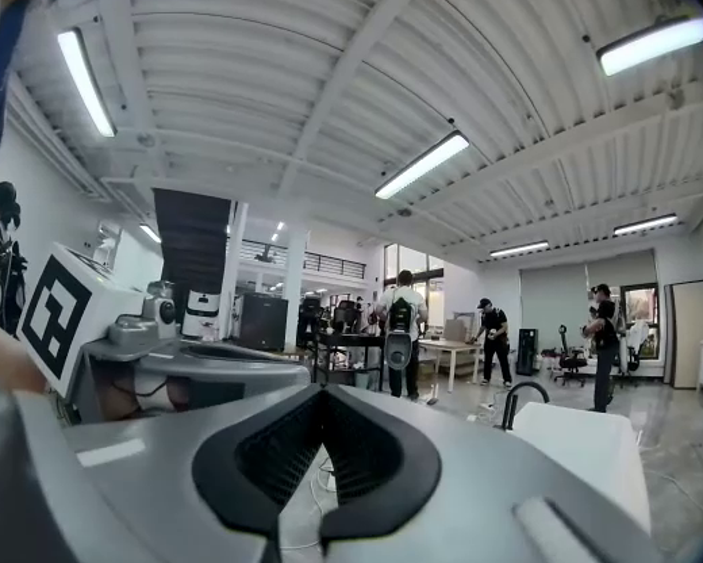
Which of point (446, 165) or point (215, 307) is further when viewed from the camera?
point (215, 307)

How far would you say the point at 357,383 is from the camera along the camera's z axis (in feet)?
8.716

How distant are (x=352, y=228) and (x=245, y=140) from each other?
1.950m

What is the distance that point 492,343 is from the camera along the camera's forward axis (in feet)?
9.950

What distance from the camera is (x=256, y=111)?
1.364 m

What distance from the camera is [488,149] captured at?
64.12 inches

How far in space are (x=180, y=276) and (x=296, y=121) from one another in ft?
10.224

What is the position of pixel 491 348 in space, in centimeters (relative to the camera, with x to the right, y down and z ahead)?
(241.1, 110.2, 304.7)

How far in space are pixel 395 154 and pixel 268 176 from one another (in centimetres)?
153.8

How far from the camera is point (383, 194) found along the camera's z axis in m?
2.117

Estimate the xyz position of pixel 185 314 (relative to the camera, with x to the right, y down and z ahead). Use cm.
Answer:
(-247.8, 47.8, 243.9)

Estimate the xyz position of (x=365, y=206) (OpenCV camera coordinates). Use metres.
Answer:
(0.224, -1.132, 2.986)

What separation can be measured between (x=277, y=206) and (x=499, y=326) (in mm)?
3887

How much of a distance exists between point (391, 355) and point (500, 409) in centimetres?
162.6

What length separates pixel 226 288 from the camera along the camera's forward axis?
2430 mm

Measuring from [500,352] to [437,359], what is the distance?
1246 mm

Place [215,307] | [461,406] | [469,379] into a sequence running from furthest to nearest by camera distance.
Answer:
[469,379] → [215,307] → [461,406]

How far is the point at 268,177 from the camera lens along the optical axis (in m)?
2.311

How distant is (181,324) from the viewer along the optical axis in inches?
99.01

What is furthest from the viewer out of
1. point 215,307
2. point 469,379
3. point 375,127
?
point 469,379

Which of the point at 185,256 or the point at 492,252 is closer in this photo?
the point at 185,256

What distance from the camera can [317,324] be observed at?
348.8 centimetres

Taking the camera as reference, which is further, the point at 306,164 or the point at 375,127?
the point at 306,164
